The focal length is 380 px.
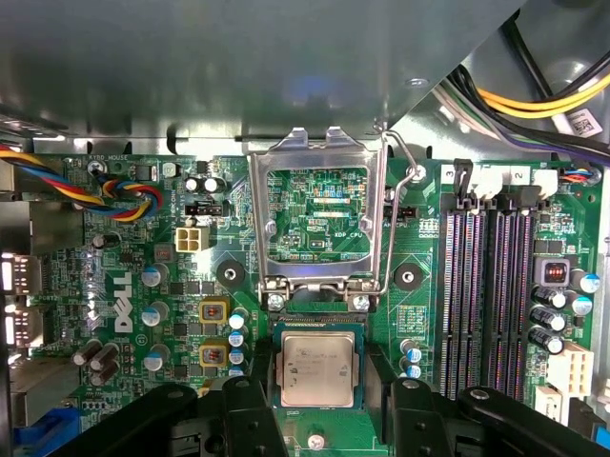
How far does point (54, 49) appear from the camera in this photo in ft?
0.232

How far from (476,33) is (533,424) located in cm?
8.4

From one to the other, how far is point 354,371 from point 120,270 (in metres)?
0.107

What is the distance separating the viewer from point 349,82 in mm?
88

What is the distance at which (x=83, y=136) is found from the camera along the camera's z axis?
6.34 inches

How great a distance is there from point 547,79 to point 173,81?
15.8 cm

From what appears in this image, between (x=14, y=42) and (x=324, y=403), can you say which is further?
(x=324, y=403)

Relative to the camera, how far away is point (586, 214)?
6.17 inches

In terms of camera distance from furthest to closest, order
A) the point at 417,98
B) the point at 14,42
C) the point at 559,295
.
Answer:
the point at 559,295 > the point at 417,98 > the point at 14,42

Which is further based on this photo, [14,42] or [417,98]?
[417,98]

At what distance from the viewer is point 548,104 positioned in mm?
117

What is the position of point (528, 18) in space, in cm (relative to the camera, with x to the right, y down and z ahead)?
(9.6, -9.3, 16.0)

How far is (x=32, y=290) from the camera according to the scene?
155 mm

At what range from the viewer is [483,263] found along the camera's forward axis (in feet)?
0.523

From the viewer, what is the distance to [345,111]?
0.379 feet

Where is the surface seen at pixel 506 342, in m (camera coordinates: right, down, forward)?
(0.084, 0.044, 0.155)

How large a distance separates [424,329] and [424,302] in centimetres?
1.2

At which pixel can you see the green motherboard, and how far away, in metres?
(123, 287), 0.161 metres

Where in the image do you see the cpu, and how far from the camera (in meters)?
(316, 369), 0.153 meters
